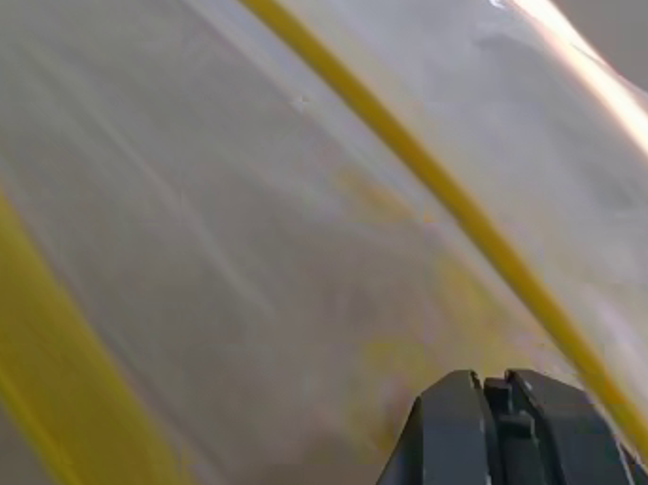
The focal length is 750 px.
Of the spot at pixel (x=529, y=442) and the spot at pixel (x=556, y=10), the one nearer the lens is the spot at pixel (x=529, y=442).
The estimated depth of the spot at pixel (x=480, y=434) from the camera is 7.0 centimetres.
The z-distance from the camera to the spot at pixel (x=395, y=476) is 6.9 centimetres.
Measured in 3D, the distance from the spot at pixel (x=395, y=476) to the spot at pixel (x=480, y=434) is 0.9 centimetres.
